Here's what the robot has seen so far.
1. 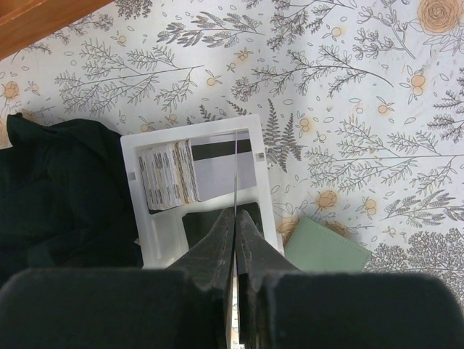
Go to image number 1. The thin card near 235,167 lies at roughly 265 mm from the camera.
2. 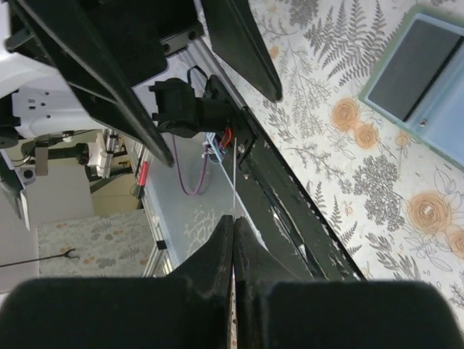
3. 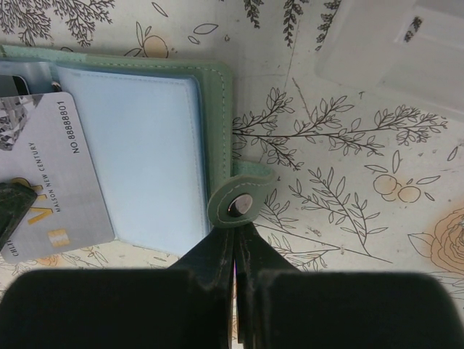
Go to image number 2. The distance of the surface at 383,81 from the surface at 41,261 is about 2288 mm.
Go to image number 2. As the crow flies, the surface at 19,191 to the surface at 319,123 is 704 mm.
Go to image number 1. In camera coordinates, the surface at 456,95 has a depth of 302 mm.
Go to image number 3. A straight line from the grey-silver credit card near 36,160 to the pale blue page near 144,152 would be 51 mm long.
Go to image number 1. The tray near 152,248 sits 280 mm from the camera.
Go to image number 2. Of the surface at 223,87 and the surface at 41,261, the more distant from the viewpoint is the surface at 41,261.
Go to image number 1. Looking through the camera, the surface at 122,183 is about 288 mm away.
